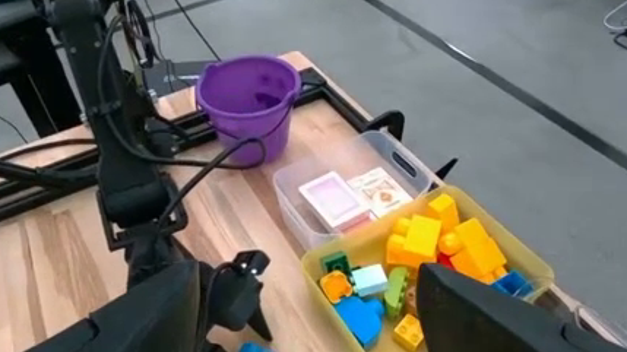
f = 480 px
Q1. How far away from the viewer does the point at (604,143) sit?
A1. That's 220.5cm.

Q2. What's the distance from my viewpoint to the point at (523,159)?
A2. The point at (523,159) sits about 213.1cm away.

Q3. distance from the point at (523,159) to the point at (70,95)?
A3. ~180.5cm

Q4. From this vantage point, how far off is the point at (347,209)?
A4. Approximately 69.6cm.

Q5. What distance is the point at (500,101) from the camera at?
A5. About 242.5cm.

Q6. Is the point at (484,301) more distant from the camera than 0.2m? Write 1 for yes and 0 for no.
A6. 0

